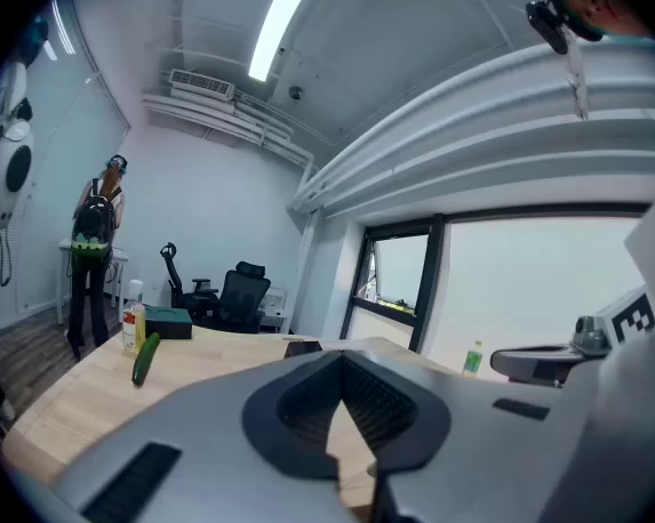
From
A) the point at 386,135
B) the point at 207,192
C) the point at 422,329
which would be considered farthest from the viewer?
the point at 207,192

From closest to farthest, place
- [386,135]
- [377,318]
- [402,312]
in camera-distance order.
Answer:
[386,135], [402,312], [377,318]

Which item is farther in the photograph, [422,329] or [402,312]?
[402,312]

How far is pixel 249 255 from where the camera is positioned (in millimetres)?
2372

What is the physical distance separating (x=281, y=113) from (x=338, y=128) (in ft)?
2.681

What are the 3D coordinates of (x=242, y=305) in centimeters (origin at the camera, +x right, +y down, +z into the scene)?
(-87.7, 44.9, 166.8)

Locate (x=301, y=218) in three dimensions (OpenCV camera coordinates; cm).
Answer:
(-42.4, -69.0, 273.1)

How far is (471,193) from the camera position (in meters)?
0.825

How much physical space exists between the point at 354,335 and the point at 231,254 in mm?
1932

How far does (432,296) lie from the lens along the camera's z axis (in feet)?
3.702

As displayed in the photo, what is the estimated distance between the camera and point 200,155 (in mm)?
1956

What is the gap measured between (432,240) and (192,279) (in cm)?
276.8

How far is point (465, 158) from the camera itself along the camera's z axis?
0.830 meters

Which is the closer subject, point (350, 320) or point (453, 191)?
point (453, 191)

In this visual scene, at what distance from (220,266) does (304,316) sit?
135.0cm

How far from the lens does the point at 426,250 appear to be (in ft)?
4.057

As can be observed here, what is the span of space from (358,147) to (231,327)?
1.821 m

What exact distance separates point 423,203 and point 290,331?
7.938 feet

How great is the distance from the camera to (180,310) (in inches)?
22.07

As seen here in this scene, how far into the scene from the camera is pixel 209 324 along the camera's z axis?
1.277m

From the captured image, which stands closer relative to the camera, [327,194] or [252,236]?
[327,194]

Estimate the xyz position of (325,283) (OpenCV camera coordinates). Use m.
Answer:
(-0.028, 0.261, 2.003)

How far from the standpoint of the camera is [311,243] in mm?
2551
